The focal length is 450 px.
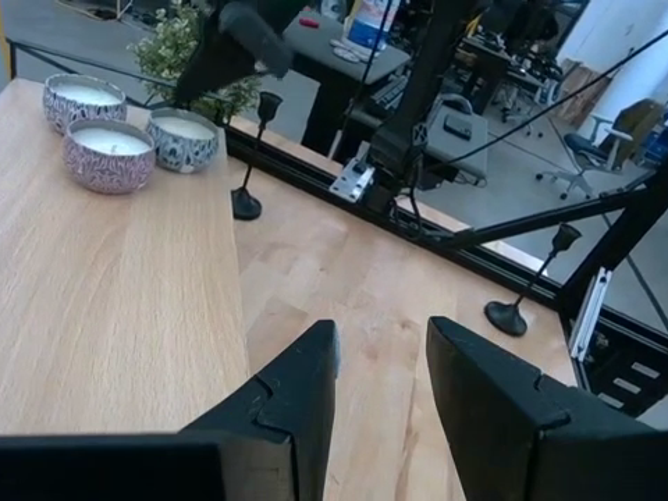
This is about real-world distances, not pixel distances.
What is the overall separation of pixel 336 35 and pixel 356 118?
1.146ft

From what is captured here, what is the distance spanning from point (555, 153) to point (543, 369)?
4813mm

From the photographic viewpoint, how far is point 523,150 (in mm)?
4593

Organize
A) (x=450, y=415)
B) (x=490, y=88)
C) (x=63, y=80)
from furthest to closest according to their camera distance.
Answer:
(x=490, y=88), (x=63, y=80), (x=450, y=415)

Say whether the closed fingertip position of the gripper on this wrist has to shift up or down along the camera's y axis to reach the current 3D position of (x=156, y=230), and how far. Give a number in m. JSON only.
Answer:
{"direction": "up", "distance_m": 0.034}

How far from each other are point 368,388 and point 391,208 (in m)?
0.39

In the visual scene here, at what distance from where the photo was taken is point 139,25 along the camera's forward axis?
390.6 cm

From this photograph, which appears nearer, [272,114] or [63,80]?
[63,80]

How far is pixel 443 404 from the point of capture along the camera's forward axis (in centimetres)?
9.4

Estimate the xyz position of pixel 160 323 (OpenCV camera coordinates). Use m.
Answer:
(-0.098, 0.041, 0.254)

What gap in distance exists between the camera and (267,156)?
0.81 m

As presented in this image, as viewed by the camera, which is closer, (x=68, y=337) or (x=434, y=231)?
(x=68, y=337)

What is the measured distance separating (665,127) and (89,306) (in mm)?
5266

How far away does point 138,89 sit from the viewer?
63.4 cm

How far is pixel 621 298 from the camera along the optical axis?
120.81 inches

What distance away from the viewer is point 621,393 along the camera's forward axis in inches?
30.65

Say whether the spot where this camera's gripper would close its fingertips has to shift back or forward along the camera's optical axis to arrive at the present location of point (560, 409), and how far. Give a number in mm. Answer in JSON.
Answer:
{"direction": "back", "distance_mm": 48}

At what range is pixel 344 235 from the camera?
0.70 meters

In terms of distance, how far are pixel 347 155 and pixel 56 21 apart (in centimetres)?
336.5

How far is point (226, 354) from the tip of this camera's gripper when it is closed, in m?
0.17

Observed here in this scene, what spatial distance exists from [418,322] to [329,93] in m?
0.65

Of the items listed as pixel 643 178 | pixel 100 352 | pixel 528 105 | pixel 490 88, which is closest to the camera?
pixel 100 352

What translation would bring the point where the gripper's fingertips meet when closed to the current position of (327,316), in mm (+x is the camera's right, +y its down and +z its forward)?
(-18, 59, 430)

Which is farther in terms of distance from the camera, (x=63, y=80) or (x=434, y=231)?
(x=434, y=231)

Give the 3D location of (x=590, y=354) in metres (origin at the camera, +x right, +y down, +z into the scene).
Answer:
(0.444, 0.179, 0.770)

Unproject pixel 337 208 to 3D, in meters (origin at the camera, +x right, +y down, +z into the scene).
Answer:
(0.006, -0.072, 0.770)

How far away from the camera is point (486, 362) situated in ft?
0.26
